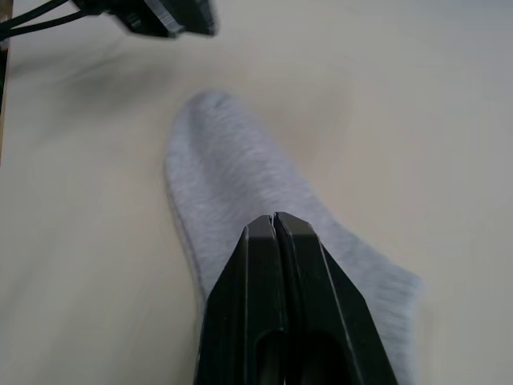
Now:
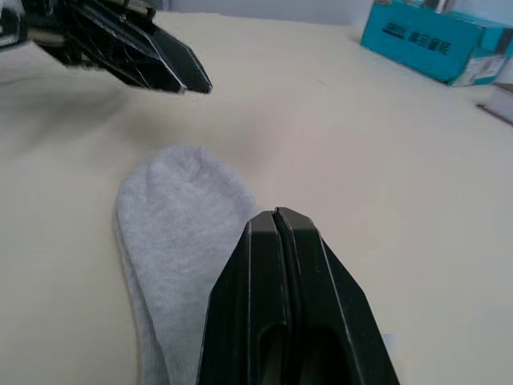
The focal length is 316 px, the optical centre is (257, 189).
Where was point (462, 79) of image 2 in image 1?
out of view
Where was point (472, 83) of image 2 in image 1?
out of view
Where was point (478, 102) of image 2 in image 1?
out of view
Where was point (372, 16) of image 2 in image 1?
out of view
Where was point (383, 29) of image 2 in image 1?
out of view
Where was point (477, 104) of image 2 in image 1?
out of view
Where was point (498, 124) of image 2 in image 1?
out of view
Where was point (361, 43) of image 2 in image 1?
out of view
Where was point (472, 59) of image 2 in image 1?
out of view
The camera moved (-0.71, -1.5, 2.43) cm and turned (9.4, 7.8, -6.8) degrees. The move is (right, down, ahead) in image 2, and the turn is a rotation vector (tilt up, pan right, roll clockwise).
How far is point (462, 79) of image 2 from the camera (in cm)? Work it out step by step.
Same point in image 1: out of view, so can't triangulate
Depth by eye ≈ 52.5 cm
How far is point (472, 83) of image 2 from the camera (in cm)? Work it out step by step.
Same point in image 1: out of view, so can't triangulate
Depth by eye ≈ 55.5 cm
